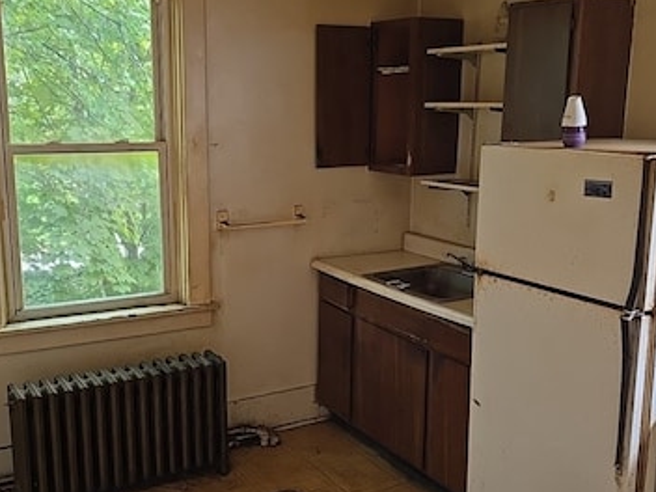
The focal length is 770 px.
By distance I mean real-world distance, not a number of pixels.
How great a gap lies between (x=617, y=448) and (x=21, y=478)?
2179 millimetres

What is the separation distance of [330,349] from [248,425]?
556 millimetres

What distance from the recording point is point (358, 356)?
3626mm

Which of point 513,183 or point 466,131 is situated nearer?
point 513,183

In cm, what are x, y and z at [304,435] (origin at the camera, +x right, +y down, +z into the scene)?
(-12, 95, 385)

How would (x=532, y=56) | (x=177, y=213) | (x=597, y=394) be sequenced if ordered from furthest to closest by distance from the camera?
(x=177, y=213) > (x=532, y=56) > (x=597, y=394)

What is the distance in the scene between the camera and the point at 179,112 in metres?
3.41

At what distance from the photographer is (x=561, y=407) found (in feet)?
7.73

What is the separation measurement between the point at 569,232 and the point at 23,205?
215 cm

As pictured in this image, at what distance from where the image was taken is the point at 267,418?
3872 mm

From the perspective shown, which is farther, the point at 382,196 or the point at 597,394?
the point at 382,196

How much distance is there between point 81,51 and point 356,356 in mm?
1806

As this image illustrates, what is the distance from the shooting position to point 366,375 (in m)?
3.59

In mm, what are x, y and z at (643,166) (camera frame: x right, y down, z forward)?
(824, -206, 2039)

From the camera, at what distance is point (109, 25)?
3.24 meters

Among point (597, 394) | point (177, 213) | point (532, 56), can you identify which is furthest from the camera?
point (177, 213)

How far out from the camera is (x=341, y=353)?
3.75m

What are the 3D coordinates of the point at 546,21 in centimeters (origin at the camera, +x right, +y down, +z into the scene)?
(81, -83, 290)

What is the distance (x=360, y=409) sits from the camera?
365 centimetres

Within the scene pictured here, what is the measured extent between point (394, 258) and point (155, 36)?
1.56 m

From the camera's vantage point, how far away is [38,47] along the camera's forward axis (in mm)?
3107

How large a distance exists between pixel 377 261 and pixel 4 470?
1.93 meters

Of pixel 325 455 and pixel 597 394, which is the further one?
pixel 325 455
